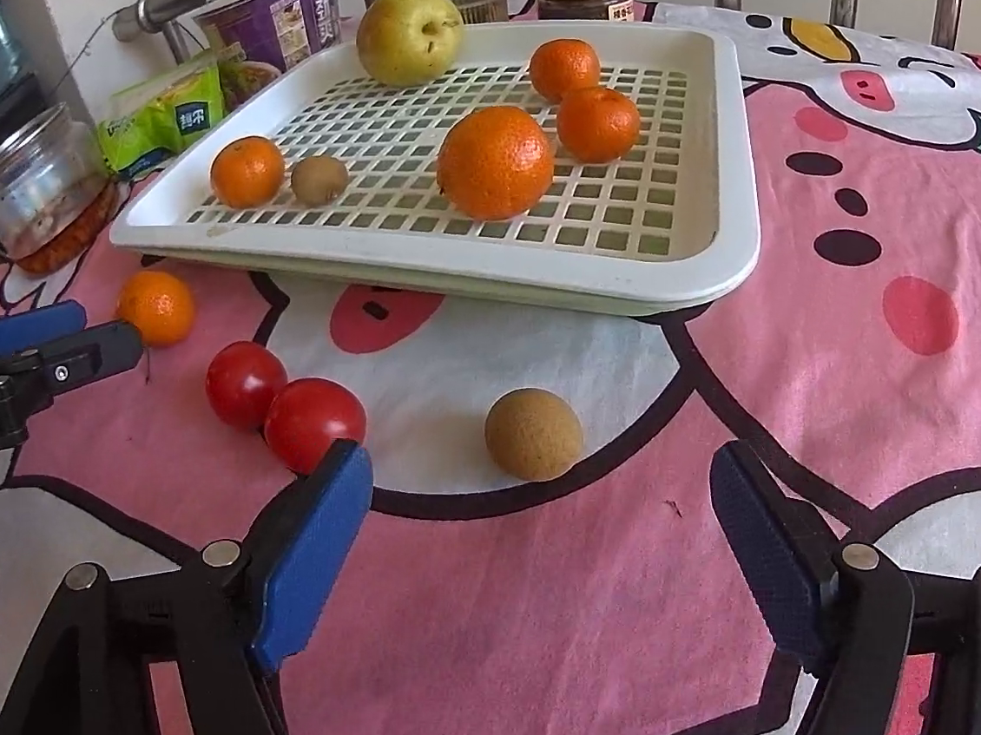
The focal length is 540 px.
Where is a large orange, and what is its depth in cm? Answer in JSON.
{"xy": [494, 157], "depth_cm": 18.5}
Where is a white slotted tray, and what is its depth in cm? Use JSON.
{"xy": [648, 232], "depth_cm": 19.8}
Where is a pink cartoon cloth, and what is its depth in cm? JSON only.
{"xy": [976, 349], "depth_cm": 15.0}
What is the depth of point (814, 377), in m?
0.156
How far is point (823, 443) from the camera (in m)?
0.140
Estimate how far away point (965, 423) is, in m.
0.132
